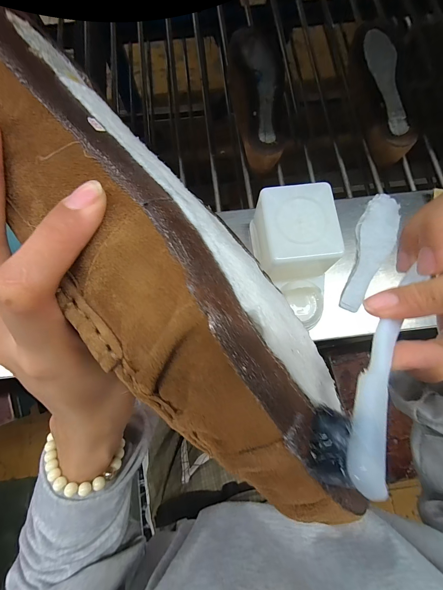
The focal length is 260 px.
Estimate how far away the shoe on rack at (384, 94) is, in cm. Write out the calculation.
Opposite edges: (364, 22), (395, 163)
Physical size parallel to the image plane ≈ 28.4 cm
Size in the image = sqrt((395 - 364)^2 + (163 - 22)^2) = 144 px
Depth = focal length * physical size / size in the image = 260 * 28.4 / 144 = 51.3 cm
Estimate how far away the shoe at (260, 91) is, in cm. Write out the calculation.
Opposite edges: (247, 26), (269, 171)
Physical size parallel to the image plane ≈ 28.2 cm
Size in the image = sqrt((269 - 247)^2 + (171 - 26)^2) = 147 px
Depth = focal length * physical size / size in the image = 260 * 28.2 / 147 = 49.9 cm
